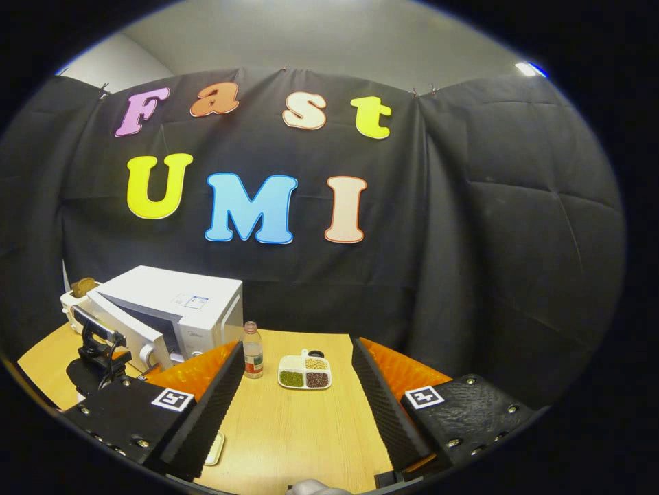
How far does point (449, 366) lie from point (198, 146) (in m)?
1.360

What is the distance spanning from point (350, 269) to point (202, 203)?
67.0 cm

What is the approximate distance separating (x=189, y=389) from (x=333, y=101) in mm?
1113

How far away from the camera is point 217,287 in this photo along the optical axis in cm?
54.7

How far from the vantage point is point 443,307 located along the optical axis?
2.249ft

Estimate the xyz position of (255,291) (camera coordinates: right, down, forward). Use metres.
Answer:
(-0.294, 0.201, 0.832)

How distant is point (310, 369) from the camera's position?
55.2 centimetres

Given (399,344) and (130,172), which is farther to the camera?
(399,344)

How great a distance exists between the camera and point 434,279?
2.463ft

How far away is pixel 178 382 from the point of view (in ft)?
0.221

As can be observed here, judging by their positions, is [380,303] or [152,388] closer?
[152,388]

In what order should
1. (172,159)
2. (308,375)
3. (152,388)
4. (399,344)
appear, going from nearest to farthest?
(152,388), (308,375), (172,159), (399,344)

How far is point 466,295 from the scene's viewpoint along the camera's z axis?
615 millimetres

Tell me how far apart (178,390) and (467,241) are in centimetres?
80.2

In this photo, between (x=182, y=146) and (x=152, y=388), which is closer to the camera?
(x=152, y=388)

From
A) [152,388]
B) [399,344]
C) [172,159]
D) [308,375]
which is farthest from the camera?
[399,344]

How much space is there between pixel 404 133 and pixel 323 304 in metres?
0.963

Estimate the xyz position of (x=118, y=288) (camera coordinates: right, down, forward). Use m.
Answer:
(-0.562, 0.125, 0.374)

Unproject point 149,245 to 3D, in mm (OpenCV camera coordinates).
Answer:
(-754, -17, 696)

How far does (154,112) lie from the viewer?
1.923 feet

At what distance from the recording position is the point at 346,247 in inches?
34.68

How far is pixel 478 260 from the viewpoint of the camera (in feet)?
1.941

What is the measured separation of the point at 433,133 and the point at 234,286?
1.071 metres
